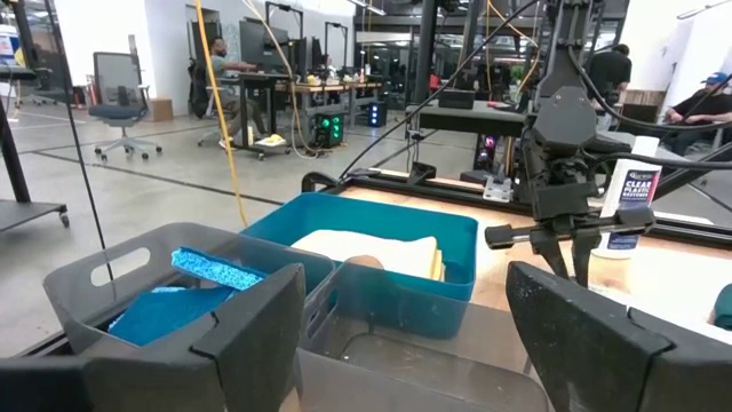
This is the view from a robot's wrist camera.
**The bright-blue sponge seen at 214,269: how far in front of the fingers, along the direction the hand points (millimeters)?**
165 millimeters

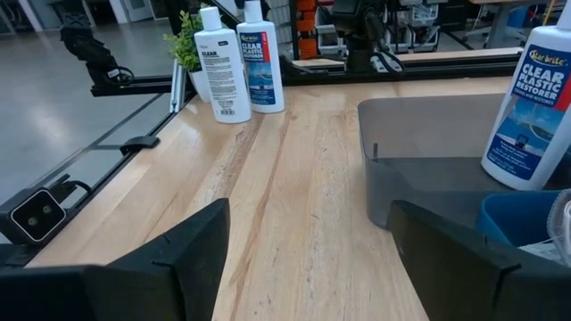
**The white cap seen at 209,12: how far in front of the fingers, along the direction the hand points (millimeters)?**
369 millimeters

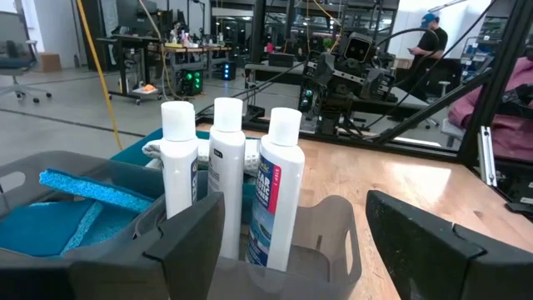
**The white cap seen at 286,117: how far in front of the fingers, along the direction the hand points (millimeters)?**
128 millimeters

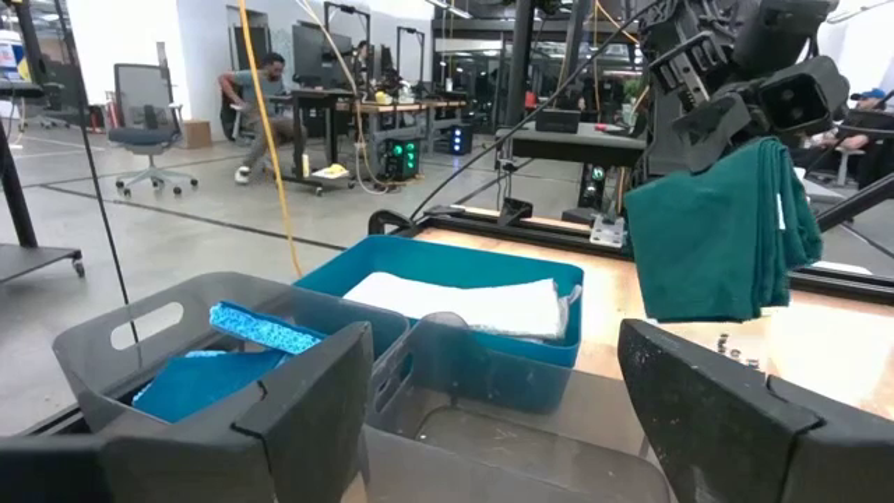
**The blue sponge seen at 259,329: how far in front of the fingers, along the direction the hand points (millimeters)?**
158 millimeters

